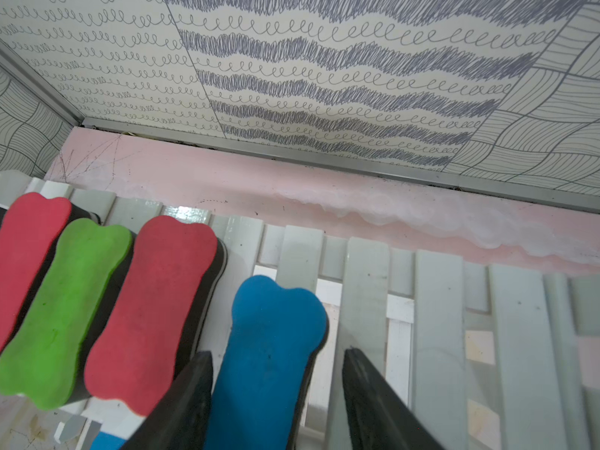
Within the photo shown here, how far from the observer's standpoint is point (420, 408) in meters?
0.103

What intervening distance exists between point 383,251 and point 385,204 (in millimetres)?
331

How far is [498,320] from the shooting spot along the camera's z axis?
4.42 inches

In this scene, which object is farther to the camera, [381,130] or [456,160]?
[456,160]

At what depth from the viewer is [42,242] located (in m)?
0.108

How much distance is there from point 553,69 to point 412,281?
0.317 metres

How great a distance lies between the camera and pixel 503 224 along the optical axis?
419 millimetres

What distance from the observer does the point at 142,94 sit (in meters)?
0.443

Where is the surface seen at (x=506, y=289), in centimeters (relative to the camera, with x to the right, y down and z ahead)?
(8.7, 2.5, 11.7)

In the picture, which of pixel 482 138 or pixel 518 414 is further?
pixel 482 138

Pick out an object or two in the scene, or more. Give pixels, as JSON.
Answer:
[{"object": "blue eraser", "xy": [273, 311]}]

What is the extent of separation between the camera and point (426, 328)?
112 millimetres

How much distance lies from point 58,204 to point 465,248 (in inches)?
18.62

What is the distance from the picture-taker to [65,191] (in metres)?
0.141

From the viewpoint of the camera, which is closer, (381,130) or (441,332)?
(441,332)

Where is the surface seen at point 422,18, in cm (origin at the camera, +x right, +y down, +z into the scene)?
(12.0, -19.2, 26.1)

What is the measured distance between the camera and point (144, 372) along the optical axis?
9.1 centimetres

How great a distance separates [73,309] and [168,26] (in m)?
0.362
